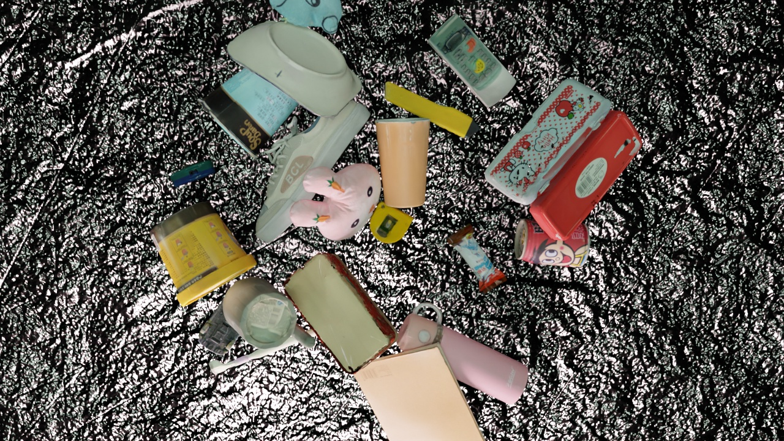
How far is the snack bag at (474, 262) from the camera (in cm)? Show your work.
Edge pixels: (458, 230), (495, 287)
Actual size parallel to the image plane: about 10.2 cm
Size in the image = sqrt((495 - 458)^2 + (287 - 230)^2) = 68 px
Focal length: about 560 px
Depth = focal length * actual size / size in the image = 560 * 10.2 / 68 = 84.0 cm
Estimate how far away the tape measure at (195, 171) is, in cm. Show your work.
Edge pixels: (171, 180), (213, 165)
Actual size parallel to the image plane: about 6.5 cm
Size in the image = sqrt((213 - 171)^2 + (180 - 165)^2) = 45 px
Depth = focal length * actual size / size in the image = 560 * 6.5 / 45 = 80.9 cm
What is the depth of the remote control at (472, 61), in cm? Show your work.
Edge pixels: (441, 25), (505, 96)
Actual size parallel to the image plane: about 13.7 cm
Size in the image = sqrt((505 - 441)^2 + (96 - 25)^2) = 96 px
Depth = focal length * actual size / size in the image = 560 * 13.7 / 96 = 79.9 cm
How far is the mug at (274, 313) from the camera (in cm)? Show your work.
Edge pixels: (237, 281), (311, 349)
Actual size parallel to the image plane: about 14.4 cm
Size in the image = sqrt((311 - 237)^2 + (349 - 281)^2) = 100 px
Depth = focal length * actual size / size in the image = 560 * 14.4 / 100 = 80.6 cm
